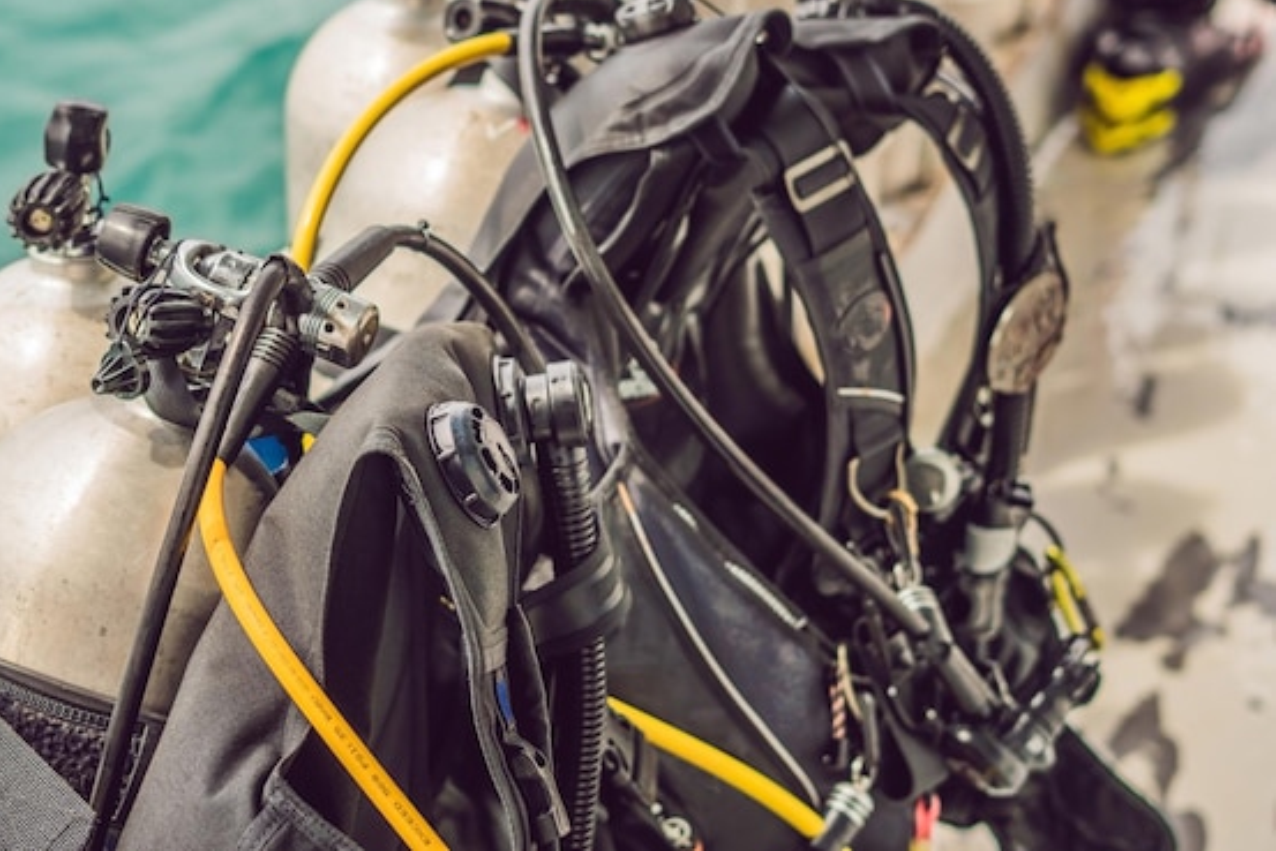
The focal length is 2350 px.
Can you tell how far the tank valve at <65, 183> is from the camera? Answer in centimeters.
approximately 148.9 centimeters

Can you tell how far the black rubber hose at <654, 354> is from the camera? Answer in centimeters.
approximately 150.6 centimeters

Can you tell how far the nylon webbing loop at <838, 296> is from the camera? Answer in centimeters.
approximately 164.3 centimeters

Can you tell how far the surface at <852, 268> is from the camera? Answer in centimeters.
approximately 164.5 centimeters

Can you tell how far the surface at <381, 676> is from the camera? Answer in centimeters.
approximately 125.8 centimeters

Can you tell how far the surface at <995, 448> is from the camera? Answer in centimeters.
approximately 185.5 centimeters

